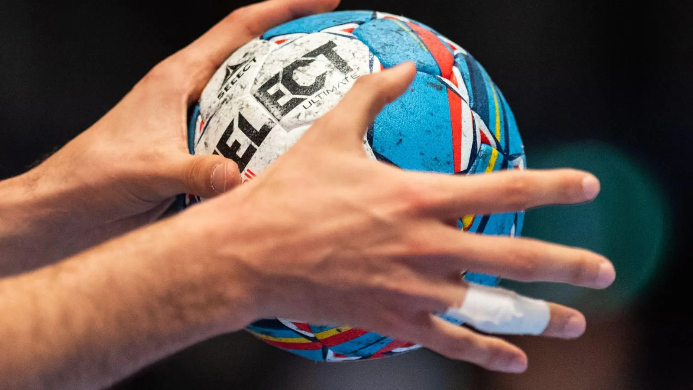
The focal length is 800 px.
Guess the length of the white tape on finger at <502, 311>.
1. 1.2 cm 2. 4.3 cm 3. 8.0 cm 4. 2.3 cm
2
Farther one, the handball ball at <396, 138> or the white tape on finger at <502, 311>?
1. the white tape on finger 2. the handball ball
2
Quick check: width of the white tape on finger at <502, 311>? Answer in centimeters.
1.9 cm
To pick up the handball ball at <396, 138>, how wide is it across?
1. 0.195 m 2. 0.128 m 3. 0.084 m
1
